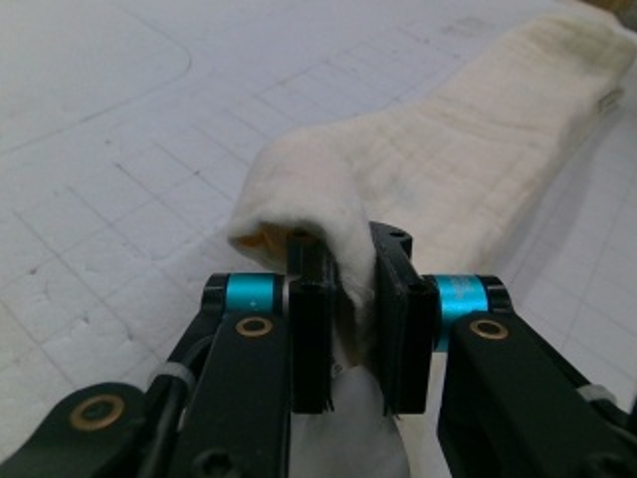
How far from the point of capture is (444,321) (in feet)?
0.265

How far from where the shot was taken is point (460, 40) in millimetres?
301

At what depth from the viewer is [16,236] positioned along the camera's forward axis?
0.462 ft

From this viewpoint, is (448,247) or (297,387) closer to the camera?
(297,387)

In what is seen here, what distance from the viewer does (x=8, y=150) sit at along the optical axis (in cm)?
16.5

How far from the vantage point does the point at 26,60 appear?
203 millimetres

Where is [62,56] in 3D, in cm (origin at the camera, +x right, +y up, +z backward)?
(-12.8, 9.2, -21.1)

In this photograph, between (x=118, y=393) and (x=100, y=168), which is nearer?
(x=118, y=393)

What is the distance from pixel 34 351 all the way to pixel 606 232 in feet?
0.733

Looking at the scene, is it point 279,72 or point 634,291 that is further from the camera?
point 279,72

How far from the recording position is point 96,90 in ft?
0.648

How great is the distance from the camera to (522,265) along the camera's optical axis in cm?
17.2

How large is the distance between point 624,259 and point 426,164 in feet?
0.300

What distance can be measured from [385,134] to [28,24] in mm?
200

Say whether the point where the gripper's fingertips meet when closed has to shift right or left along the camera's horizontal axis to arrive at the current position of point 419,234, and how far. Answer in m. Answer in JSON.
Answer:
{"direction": "right", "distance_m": 0.032}

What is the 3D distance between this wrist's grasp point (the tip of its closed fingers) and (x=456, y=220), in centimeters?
7.5

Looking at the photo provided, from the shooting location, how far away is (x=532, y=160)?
7.80 inches

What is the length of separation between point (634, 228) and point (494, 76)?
10.3cm

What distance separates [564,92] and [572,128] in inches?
1.09

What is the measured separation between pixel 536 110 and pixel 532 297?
11.0 cm

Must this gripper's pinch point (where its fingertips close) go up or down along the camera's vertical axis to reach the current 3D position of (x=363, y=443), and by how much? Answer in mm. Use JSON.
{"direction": "down", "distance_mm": 36}

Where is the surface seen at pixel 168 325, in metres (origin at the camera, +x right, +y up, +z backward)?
(-0.046, -0.026, -0.130)

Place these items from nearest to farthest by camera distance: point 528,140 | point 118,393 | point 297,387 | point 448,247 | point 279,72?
point 118,393
point 297,387
point 448,247
point 528,140
point 279,72

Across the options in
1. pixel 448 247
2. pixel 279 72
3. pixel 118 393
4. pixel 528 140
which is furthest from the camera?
pixel 279 72

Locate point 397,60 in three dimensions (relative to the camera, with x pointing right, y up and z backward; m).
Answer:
(0.048, 0.110, -0.267)

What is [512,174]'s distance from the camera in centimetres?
19.1

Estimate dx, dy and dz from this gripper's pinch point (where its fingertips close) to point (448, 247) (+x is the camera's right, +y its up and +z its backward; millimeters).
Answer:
(42, 4, -44)
